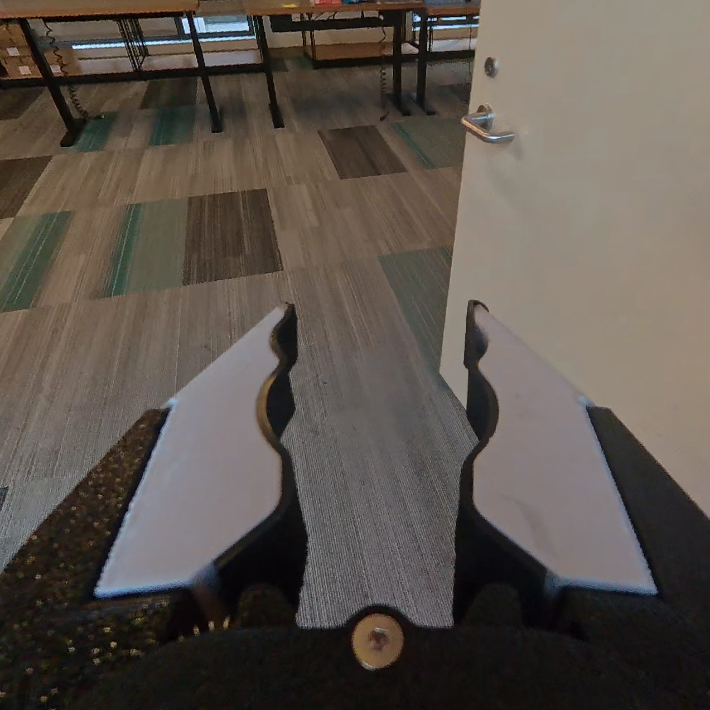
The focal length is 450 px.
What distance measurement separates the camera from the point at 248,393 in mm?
99

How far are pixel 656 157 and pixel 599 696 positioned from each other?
78.4 centimetres

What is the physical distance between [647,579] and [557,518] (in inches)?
0.54

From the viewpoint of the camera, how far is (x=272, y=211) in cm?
262.4

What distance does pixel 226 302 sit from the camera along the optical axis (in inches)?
79.96

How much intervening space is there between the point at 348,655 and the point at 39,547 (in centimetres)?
4.9

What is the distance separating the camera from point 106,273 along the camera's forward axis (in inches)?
88.50

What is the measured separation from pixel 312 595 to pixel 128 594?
1.23 meters

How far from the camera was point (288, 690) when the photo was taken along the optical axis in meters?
0.05

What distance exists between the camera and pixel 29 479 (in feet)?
4.76

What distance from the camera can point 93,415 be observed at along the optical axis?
1.62 metres

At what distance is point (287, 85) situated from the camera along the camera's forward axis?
4.48 metres

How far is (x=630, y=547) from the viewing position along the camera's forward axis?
0.06 metres

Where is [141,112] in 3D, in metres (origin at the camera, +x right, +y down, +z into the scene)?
(-1.757, -2.025, 3.945)

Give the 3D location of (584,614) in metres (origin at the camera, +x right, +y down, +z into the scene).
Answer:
(0.031, 0.035, 0.057)

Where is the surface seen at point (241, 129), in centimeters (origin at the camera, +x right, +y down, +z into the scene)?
(-86.6, -175.9, 361.5)
